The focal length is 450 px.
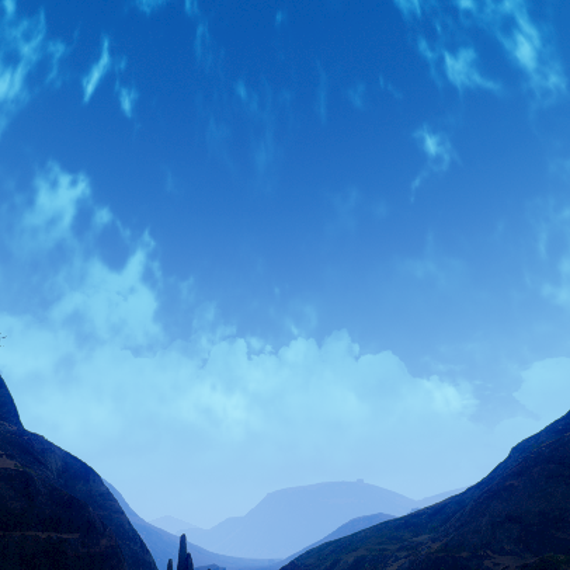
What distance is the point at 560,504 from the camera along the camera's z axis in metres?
27.2

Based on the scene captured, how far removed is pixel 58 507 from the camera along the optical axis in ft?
67.4

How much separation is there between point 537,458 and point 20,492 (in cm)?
3212

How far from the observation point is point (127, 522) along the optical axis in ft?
126

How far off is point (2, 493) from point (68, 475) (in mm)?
19144

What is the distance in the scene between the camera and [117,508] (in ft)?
128

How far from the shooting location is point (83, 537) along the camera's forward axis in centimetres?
1930

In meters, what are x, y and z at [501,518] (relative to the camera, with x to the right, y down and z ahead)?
(13.61, 15.05, 28.84)

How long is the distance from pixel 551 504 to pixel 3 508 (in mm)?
30019

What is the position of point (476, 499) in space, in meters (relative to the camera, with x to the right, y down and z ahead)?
(13.94, 16.03, 33.44)

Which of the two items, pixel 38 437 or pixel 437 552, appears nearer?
pixel 437 552

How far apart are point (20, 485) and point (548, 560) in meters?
25.2

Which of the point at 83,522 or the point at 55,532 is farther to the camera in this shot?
the point at 83,522

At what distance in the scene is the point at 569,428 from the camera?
1636 inches

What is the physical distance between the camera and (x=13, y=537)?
16.1 meters

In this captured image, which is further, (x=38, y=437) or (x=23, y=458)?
(x=38, y=437)

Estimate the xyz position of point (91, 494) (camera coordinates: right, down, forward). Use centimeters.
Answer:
(-1703, 1852, 3699)

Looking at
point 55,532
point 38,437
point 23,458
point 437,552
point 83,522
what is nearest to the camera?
point 55,532

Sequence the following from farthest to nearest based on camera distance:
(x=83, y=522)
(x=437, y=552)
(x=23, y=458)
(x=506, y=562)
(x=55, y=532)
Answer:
(x=437, y=552) → (x=23, y=458) → (x=506, y=562) → (x=83, y=522) → (x=55, y=532)

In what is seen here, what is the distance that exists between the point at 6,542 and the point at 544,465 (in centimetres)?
3142

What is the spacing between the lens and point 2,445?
27.2 m

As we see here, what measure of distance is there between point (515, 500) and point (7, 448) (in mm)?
33079

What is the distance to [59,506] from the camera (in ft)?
67.7
